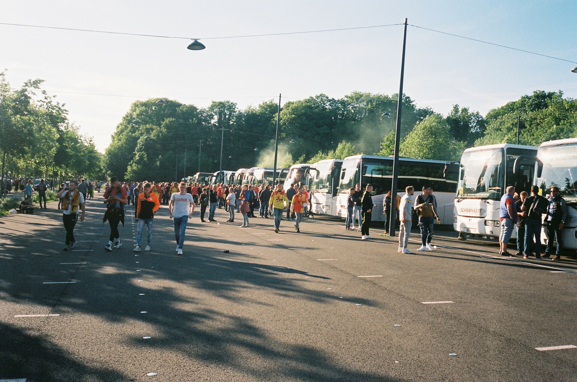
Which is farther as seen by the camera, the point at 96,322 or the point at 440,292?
the point at 440,292

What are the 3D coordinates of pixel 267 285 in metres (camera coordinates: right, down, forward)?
(-0.36, 1.59, 8.30)

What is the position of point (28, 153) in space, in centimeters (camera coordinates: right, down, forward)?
(-1312, -191, 2494)

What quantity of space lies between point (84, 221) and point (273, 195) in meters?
8.49

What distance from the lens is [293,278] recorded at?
9000 millimetres

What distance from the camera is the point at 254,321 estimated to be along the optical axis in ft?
19.7

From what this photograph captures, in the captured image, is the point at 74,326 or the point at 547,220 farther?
the point at 547,220

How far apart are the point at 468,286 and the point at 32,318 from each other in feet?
22.7

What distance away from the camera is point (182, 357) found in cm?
471

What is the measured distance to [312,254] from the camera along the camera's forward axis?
496 inches

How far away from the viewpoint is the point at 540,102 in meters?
70.5

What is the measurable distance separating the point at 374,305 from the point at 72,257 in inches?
283

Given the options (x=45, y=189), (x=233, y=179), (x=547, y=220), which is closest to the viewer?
(x=547, y=220)

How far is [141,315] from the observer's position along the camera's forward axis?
6.18 m

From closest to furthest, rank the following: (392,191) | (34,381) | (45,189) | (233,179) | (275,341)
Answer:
(34,381) → (275,341) → (392,191) → (45,189) → (233,179)

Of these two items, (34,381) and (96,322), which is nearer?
(34,381)

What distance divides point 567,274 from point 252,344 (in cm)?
830

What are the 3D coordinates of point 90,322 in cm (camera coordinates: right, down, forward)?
(-234, 156, 584)

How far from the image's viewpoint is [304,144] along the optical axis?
7400 centimetres

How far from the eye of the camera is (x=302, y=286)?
837 cm

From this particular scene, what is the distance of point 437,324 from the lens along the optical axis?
20.1 feet

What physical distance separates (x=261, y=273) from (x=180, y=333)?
415 centimetres

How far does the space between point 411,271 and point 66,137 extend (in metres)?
46.3
